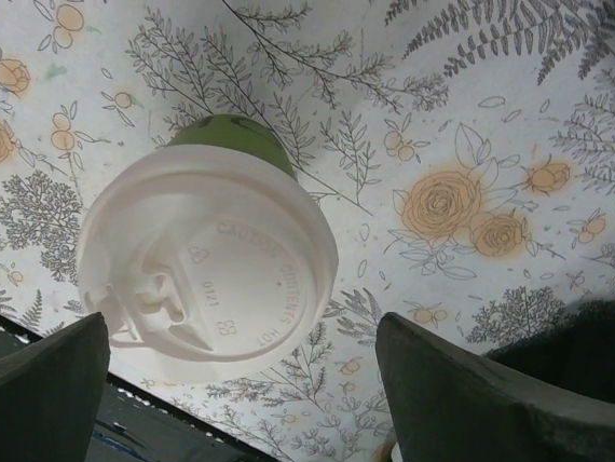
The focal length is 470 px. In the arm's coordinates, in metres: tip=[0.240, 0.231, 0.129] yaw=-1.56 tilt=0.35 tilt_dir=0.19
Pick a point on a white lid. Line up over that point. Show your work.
White lid: at (209, 250)
Going straight down, the gripper lands at: (242, 313)
Gap right in the picture ~ -0.010 m
Gap up in the picture ~ 0.023 m
Picture right, in the arm's axes = (cos(yaw), sin(yaw)) = (cos(-1.56), sin(-1.56)) = (0.011, -1.000)
Picture up, in the arm's axes = (-sin(yaw), cos(yaw)) = (1.000, 0.011)
Move = gap right * picture right + gap up * picture up = -0.010 * (0.011, -1.000) + 0.023 * (1.000, 0.011) = (0.023, 0.010) m
New position = tip + move = (0.240, 0.231) + (0.023, 0.010) = (0.263, 0.241) m
Distance to move = sqrt(0.023**2 + 0.010**2) = 0.025 m
Lined up already (within 0.02 m)? 0.025 >= 0.02, so no
